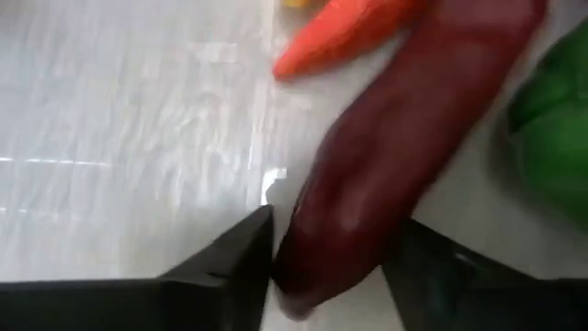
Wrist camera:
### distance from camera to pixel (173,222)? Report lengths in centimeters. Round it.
About 12 centimeters.

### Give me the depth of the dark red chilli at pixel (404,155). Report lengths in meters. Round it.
0.08 meters.

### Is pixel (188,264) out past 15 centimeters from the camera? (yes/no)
no

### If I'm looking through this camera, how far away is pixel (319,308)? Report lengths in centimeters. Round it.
It's 11 centimeters away.

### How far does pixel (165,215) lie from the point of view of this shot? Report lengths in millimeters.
116 millimeters from the camera.

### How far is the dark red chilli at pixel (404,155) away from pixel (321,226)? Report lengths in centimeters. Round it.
Around 3 centimeters, point to point.

